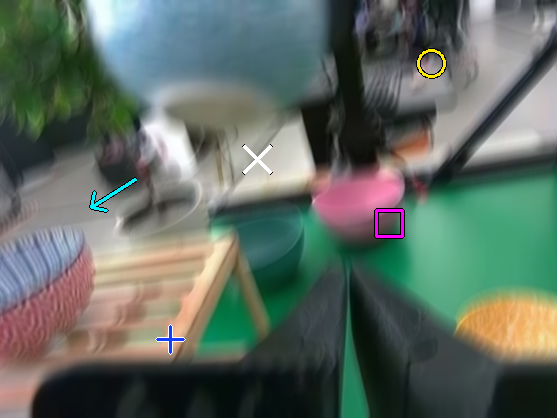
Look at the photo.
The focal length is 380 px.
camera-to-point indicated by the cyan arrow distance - 408 cm
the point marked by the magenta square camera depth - 57 cm
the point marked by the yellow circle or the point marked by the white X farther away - The point marked by the white X
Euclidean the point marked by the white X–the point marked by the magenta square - 319 cm
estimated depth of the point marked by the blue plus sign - 26 cm
